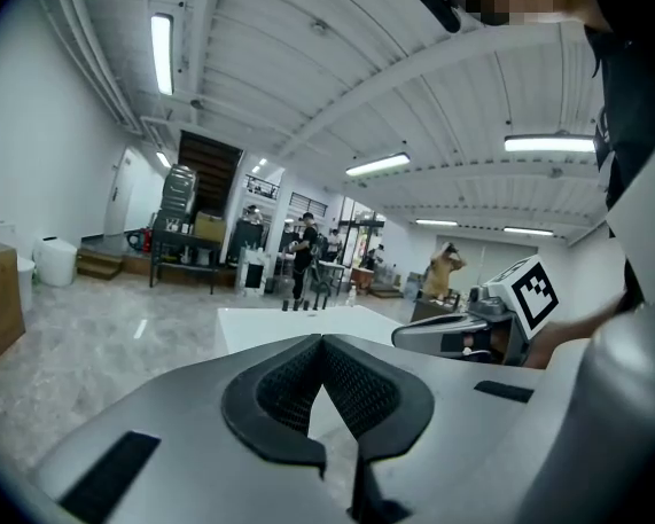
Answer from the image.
| measured depth of the spot at pixel (203, 143) | 2.6 m |
| the spot at pixel (158, 219) depth (from camera) | 2.2 m |
| estimated 3D distance, the spot at pixel (404, 223) to the spot at pixel (203, 143) | 5.7 m |
| the spot at pixel (329, 145) depth | 2.7 m |
